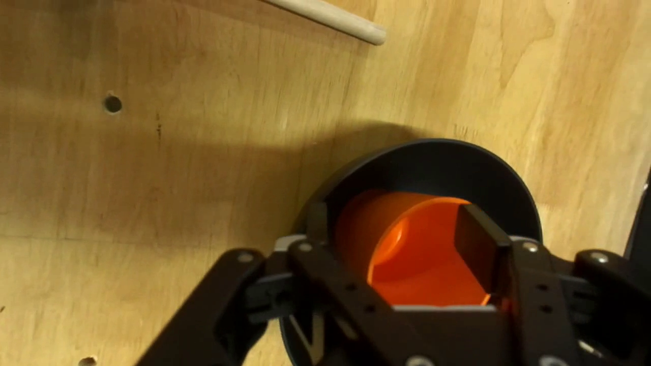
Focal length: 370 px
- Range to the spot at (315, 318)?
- approx. 10.3 centimeters
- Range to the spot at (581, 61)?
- approx. 29.8 centimeters
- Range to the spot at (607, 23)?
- approx. 29.9 centimeters
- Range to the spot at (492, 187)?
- approx. 23.2 centimeters
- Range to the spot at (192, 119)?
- approx. 21.7 centimeters
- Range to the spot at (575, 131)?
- approx. 31.0 centimeters
